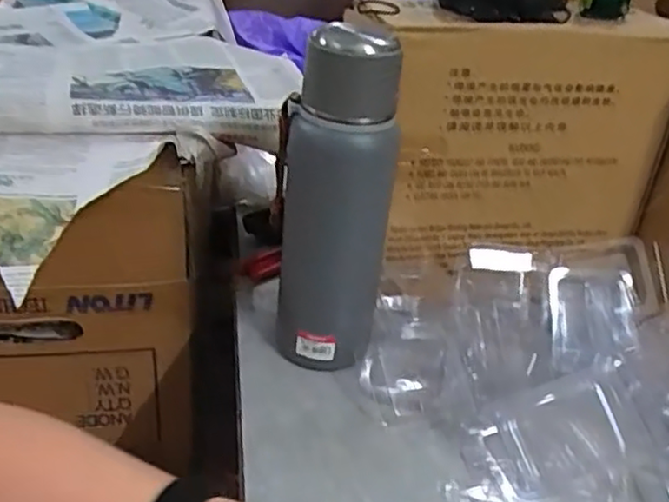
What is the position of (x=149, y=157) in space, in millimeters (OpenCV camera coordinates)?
(-154, -78, 571)

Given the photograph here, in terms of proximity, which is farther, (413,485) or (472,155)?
(472,155)

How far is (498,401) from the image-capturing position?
1.633ft

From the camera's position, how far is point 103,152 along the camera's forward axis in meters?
0.58

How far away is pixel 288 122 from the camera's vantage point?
51.3 centimetres

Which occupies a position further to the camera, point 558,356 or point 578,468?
point 558,356

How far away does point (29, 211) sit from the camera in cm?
50.9

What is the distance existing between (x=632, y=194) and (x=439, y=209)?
194 mm

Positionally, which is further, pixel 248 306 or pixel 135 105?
pixel 248 306

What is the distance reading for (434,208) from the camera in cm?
62.8

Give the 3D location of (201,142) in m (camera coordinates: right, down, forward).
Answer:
(-0.119, -0.096, 0.613)

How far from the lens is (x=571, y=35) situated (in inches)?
22.12

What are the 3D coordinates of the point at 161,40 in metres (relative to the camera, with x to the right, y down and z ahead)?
(-0.215, -0.261, 0.851)

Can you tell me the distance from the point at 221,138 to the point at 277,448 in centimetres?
27.9

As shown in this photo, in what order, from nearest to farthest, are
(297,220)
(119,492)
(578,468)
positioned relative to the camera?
(119,492) → (578,468) → (297,220)

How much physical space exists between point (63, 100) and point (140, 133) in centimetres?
6.8

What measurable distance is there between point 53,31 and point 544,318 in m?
0.71

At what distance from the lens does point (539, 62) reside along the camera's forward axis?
1.862 feet

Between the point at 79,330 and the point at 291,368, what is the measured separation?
0.26 meters

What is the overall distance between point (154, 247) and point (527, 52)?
38.8 centimetres

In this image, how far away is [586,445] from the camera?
0.49m

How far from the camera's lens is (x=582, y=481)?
19.20 inches

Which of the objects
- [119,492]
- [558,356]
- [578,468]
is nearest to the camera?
[119,492]
